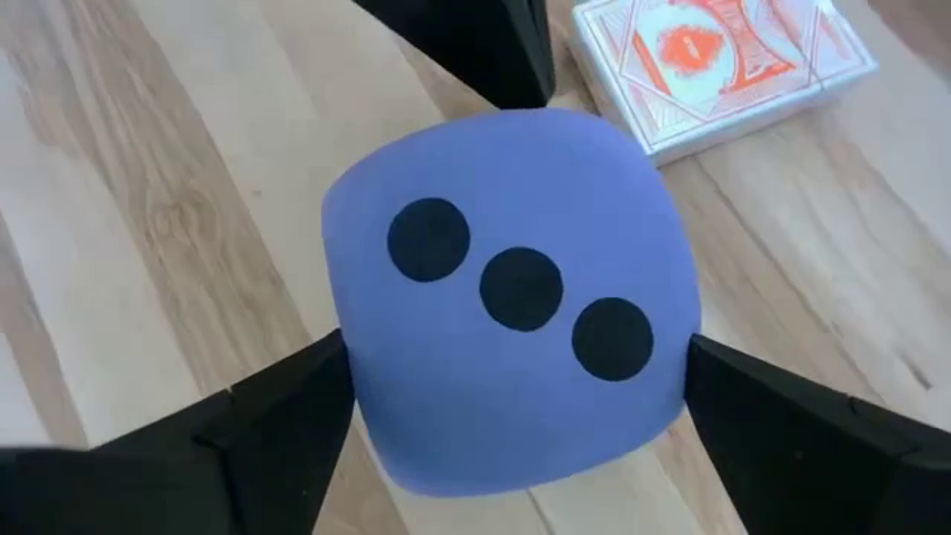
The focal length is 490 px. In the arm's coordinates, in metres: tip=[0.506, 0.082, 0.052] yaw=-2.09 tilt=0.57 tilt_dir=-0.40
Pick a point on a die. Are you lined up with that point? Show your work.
Die: pixel (513, 299)
Where the gripper would land: (522, 351)
Error right in the image ≈ -0.001 m
Error up in the image ≈ 0.011 m
Image right, in the arm's axes = (cos(yaw), sin(yaw)) = (cos(-2.09), sin(-2.09)) = (-0.496, -0.868)
Image up, in the arm's axes = (-sin(yaw), cos(yaw)) = (0.868, -0.496)
Move = error right · image right + error up · image up = -0.001 · (-0.496, -0.868) + 0.011 · (0.868, -0.496) = (0.010, -0.005) m
New position = tip + move = (0.506, 0.082) + (0.010, -0.005) = (0.516, 0.077) m
Length of the move = √(0.010² + (-0.005)²) = 0.011 m
Lined up (within 0.02 m)? 0.011 < 0.02, so yes
